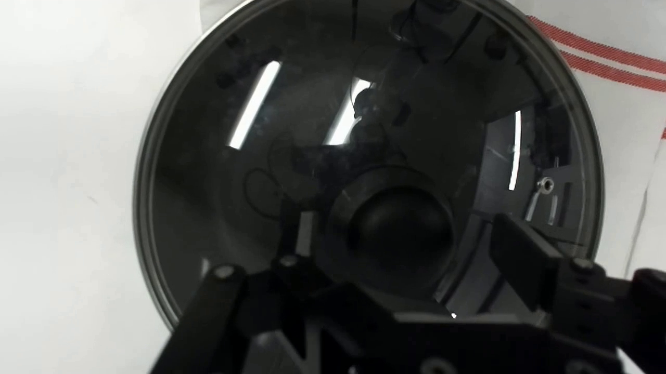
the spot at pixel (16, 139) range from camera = 11.9 inches
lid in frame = Yes
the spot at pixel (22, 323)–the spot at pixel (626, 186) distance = 20.7 inches
